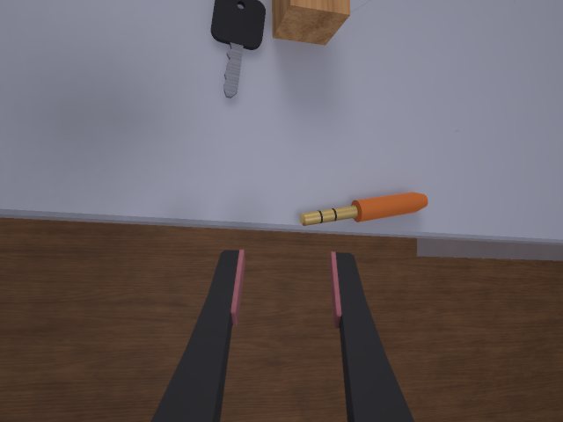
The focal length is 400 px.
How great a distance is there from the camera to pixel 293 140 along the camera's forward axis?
0.666 feet

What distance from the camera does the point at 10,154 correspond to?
16.6 cm

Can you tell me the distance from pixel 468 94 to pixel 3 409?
0.882m

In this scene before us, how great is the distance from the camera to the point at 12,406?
2.369 ft

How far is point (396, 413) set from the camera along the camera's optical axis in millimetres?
78

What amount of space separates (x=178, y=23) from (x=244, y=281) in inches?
28.17

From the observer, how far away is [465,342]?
3.328ft

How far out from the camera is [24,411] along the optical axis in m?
0.726

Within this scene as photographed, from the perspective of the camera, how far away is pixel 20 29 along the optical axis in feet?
0.561

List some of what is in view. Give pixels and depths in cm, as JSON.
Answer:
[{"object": "plug", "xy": [369, 208], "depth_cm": 19.9}, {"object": "key", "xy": [237, 34], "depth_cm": 19.6}]

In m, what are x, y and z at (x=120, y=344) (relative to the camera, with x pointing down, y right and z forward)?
(0.259, -0.313, 0.783)

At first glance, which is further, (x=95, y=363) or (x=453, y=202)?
(x=95, y=363)

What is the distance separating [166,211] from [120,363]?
2.348 feet

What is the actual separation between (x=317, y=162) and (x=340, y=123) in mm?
26

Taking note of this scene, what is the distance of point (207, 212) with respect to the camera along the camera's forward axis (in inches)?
7.37

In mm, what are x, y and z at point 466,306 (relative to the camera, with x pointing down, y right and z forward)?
(243, 472, 1025)

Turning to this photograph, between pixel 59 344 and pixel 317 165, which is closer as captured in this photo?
pixel 317 165

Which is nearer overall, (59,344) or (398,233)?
(398,233)
